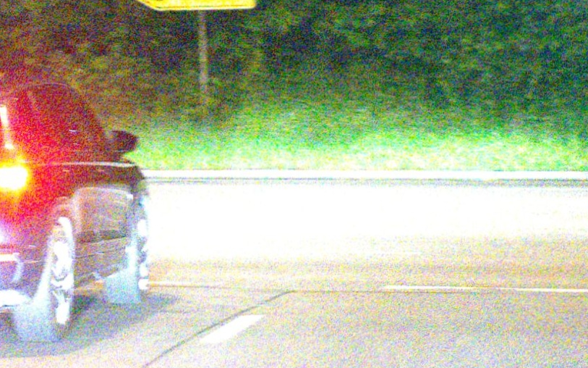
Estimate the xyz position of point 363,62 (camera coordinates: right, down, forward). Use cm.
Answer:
(123, -214, 4417)

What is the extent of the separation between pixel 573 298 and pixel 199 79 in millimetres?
25622

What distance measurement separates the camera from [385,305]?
16.9 metres

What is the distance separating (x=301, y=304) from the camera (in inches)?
669

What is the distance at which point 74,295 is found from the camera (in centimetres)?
1406

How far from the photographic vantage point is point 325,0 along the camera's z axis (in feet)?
138

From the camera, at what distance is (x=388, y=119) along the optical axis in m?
41.0

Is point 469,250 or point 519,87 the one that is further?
point 519,87

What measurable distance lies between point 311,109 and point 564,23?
4477 mm

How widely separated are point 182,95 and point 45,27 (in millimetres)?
2645

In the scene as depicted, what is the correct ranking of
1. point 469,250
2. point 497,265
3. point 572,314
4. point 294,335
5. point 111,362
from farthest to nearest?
point 469,250 → point 497,265 → point 572,314 → point 294,335 → point 111,362

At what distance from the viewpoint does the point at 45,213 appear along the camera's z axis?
13213 mm

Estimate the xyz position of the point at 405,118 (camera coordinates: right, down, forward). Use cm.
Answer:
(180, -105, 4015)

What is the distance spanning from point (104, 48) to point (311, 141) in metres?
4.82

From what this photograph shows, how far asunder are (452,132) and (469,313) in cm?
2311

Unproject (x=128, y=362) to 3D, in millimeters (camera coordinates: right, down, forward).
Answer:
(-896, 958, 13406)

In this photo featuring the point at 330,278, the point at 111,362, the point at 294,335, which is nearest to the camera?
the point at 111,362

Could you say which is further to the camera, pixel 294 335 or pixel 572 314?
pixel 572 314

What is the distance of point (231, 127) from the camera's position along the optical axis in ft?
135

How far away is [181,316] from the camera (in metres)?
16.1

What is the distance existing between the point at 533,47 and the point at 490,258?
1996 cm

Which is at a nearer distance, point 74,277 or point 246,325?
point 74,277

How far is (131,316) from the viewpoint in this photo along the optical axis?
16.2 m
